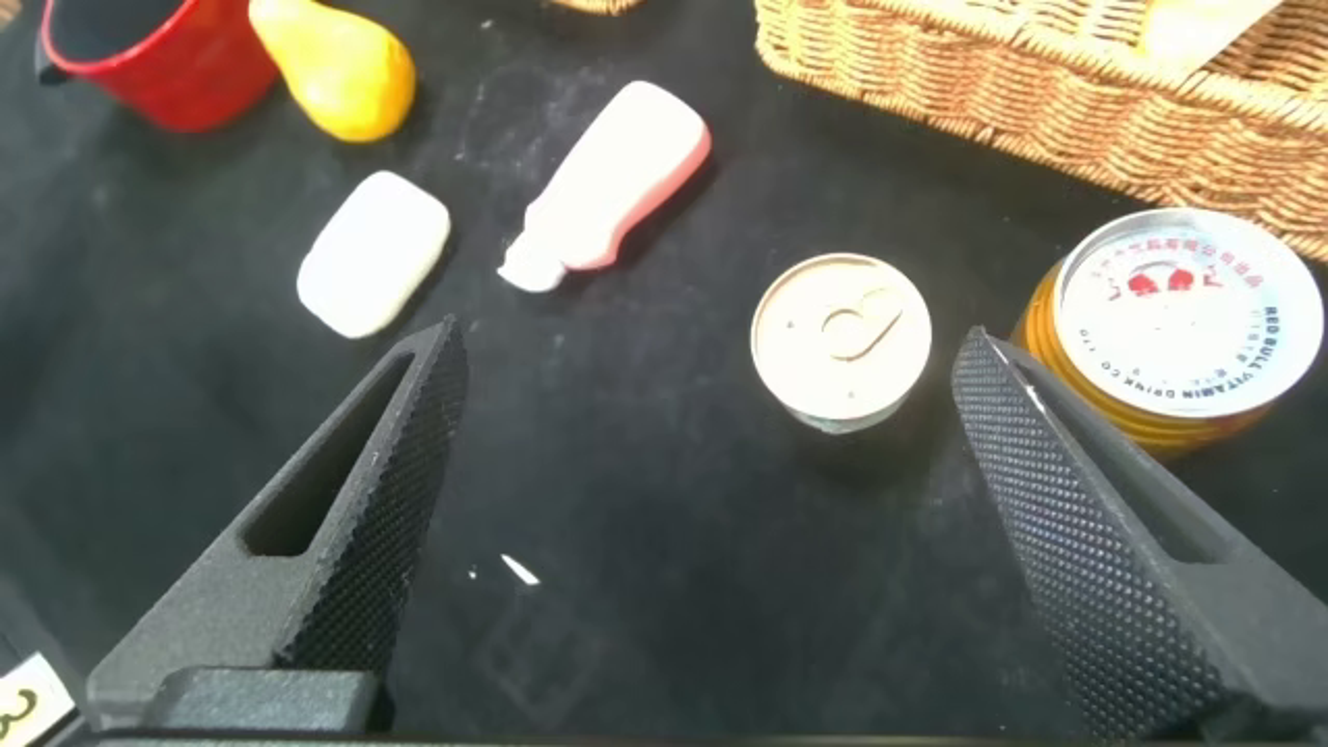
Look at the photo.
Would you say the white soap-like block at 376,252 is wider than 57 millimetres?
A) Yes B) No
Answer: A
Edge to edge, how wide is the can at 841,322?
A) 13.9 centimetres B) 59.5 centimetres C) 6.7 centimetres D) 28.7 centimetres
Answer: C
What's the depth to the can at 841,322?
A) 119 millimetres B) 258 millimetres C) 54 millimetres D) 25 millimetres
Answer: B
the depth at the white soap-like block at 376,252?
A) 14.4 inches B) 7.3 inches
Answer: A
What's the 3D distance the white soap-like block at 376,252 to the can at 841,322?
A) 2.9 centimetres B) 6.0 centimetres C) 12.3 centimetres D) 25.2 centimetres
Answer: D
